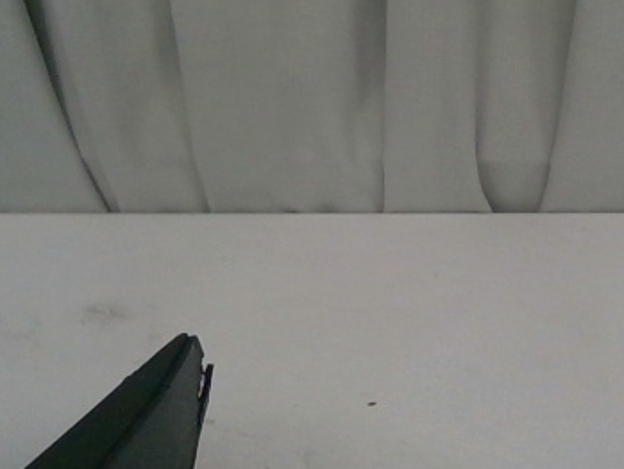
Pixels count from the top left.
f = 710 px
Under 300mm from the camera, the surface at [281, 0]?
no

In this picture, how far from the camera is the surface at [408, 337]? No need to be exact.
470mm

Can you tell how far the surface at [544, 301] is from the camera? No need to be exact.
486mm

